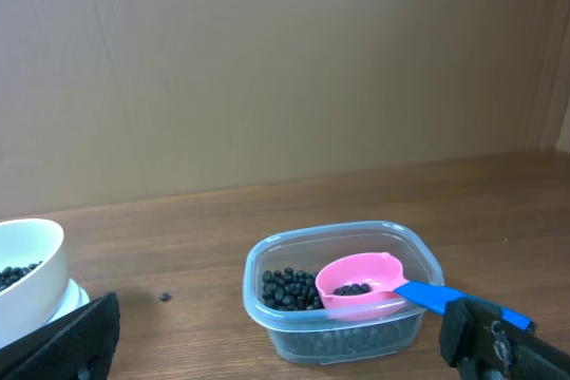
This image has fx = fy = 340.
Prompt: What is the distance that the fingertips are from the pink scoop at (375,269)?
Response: ~9.5 inches

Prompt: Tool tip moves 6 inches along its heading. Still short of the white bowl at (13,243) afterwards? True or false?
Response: True

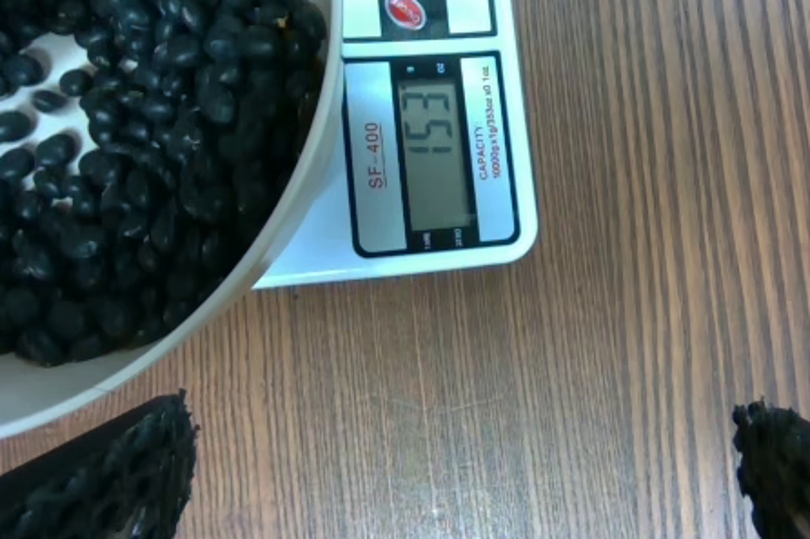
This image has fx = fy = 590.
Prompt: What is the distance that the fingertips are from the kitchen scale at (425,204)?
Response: ~4.5 inches

